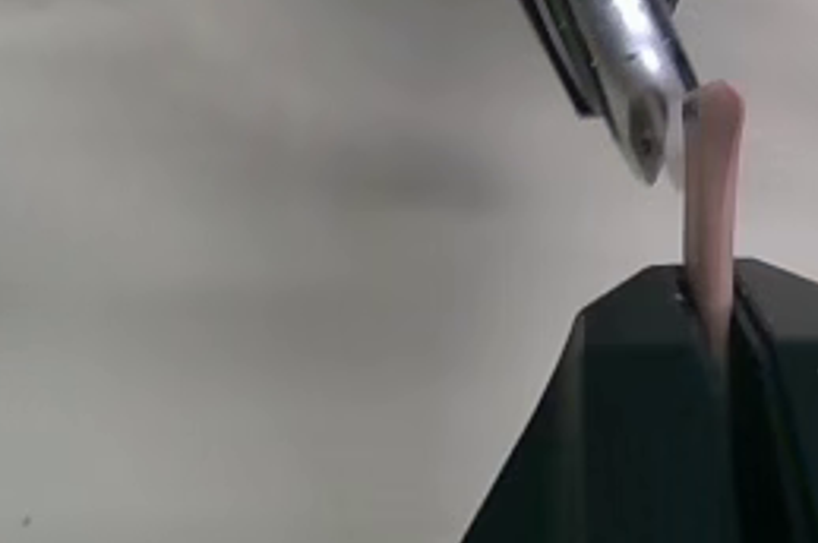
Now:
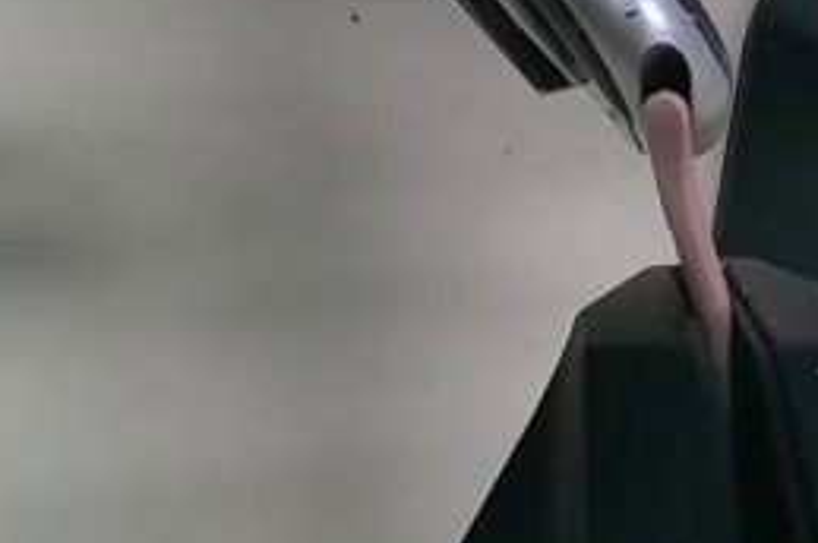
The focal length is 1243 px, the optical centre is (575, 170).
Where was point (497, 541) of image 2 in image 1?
on the gripper
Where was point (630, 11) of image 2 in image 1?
moved
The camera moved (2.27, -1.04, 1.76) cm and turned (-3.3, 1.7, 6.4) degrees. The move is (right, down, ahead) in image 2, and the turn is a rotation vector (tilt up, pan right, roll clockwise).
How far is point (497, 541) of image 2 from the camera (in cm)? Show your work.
Same point in image 1: it moves with the camera, so can't triangulate
Depth by eye ≈ 6.8 cm
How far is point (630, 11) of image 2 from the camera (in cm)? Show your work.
Same point in image 1: it moved, so can't triangulate
Depth by eye ≈ 9.5 cm
